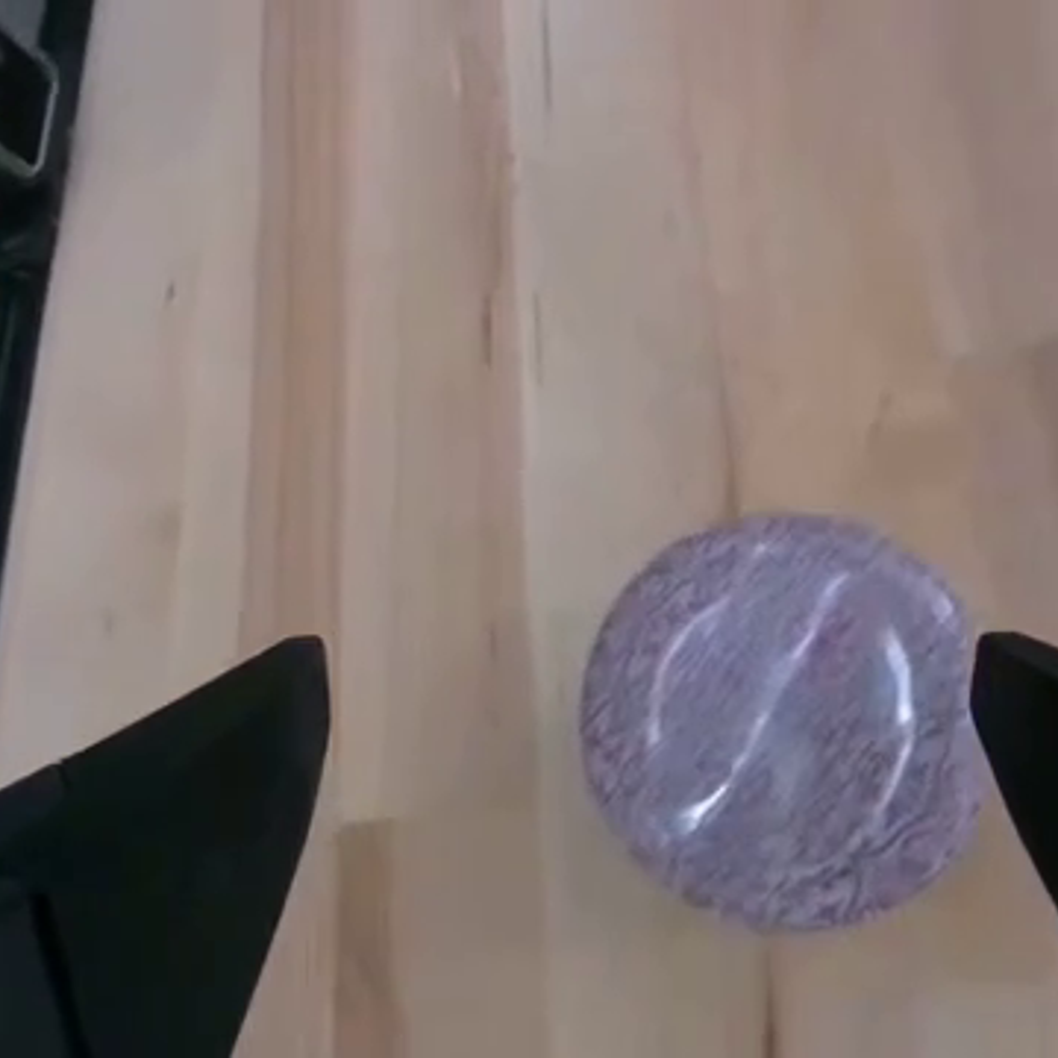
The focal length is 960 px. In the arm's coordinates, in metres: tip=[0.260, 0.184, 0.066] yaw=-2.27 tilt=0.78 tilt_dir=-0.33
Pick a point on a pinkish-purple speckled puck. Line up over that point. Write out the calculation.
Pinkish-purple speckled puck: pixel (783, 721)
Going straight down, the gripper lands at: (743, 731)
Offset right in the picture ≈ 0.007 m
Offset up in the picture ≈ 0.002 m
Picture right, in the arm's axes = (cos(yaw), sin(yaw)) = (cos(-2.27), sin(-2.27)) = (-0.644, -0.765)
Picture up, in the arm's axes = (-sin(yaw), cos(yaw)) = (0.765, -0.644)
Move = offset right × picture right + offset up × picture up = 0.007 × (-0.644, -0.765) + 0.002 × (0.765, -0.644) = (-0.003, -0.007) m
Target = tip + move = (0.260, 0.184) + (-0.003, -0.007) = (0.257, 0.177) m
Length of the move = √((-0.003)² + (-0.007)²) = 0.008 m
Lined up already (within 0.02 m)? 0.008 < 0.02, so yes
